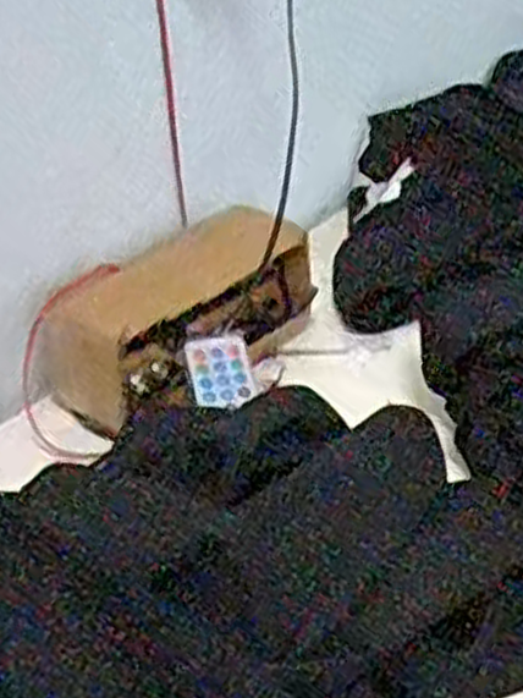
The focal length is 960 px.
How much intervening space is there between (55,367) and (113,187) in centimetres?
13.0

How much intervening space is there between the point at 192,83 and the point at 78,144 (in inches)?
4.19

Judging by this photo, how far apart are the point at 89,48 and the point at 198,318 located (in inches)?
6.84

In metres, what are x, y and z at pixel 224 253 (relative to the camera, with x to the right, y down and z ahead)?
(-0.025, -0.064, 0.668)

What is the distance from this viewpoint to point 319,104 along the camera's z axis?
797 mm

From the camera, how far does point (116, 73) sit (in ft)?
2.028

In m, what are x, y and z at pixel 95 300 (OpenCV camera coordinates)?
(-0.101, -0.029, 0.604)

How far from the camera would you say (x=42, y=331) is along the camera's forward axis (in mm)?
593

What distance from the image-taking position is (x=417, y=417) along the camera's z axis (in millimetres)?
476

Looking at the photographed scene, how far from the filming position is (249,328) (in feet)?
2.149

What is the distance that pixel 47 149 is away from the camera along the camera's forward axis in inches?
23.34

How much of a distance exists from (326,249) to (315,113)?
0.369 ft

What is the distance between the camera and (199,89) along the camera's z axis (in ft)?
2.252

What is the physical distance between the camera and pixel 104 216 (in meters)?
0.655

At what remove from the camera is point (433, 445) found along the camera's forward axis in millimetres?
478

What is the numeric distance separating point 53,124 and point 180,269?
12.1 cm

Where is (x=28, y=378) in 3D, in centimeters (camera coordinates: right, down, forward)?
(-14.3, 1.9, 60.2)
